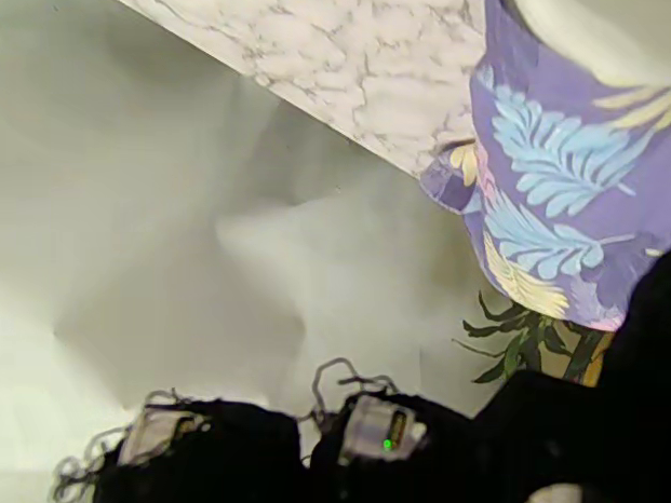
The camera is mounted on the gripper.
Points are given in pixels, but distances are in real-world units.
Euclidean pixel <364, 381>–pixel <207, 121>: 45 cm
pixel <193, 222> distance to camera: 71 cm
camera range to pixel <364, 381>: 91 cm
farther one between pixel <206, 242> and pixel <16, 410>: pixel <206, 242>
straight-line distance pixel <193, 222> to pixel <206, 242>: 3 cm
pixel <40, 289> camera depth: 58 cm
